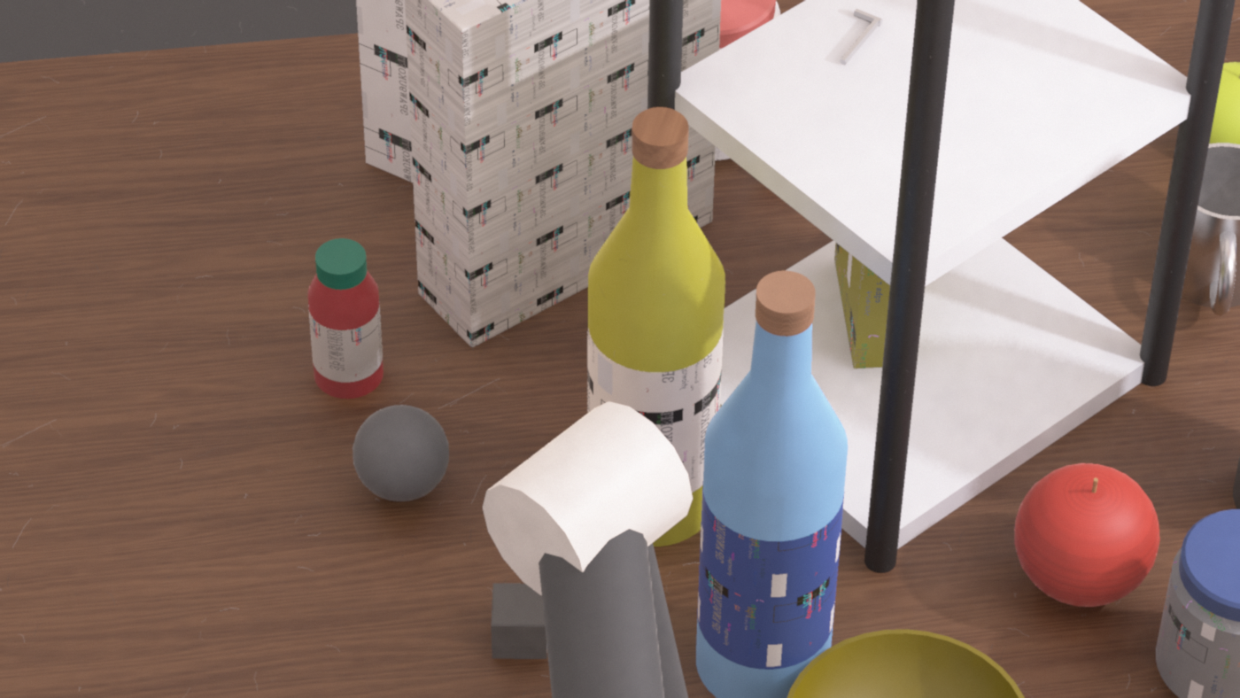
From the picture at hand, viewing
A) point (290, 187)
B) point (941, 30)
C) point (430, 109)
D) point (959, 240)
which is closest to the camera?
point (941, 30)

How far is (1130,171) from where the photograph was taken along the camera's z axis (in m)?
2.272

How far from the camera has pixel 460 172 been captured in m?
2.057

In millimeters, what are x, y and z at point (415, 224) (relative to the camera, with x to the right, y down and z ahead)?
(-125, -76, 2145)

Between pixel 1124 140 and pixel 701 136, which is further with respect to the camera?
pixel 701 136

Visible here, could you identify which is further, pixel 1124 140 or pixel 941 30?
pixel 1124 140

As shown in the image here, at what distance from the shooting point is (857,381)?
6.955 ft

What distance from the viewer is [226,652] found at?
6.548 feet

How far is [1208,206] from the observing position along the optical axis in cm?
221.5

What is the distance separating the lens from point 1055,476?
2.001 metres

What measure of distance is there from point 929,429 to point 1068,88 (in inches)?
9.37

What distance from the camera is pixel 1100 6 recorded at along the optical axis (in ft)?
7.816

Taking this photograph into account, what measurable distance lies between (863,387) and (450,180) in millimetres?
279

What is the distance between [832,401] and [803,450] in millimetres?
284

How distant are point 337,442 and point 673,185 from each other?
0.338 meters

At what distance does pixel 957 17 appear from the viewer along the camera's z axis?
6.610 feet

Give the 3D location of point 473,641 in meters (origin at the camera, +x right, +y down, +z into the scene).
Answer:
(-0.084, 0.167, 2.003)
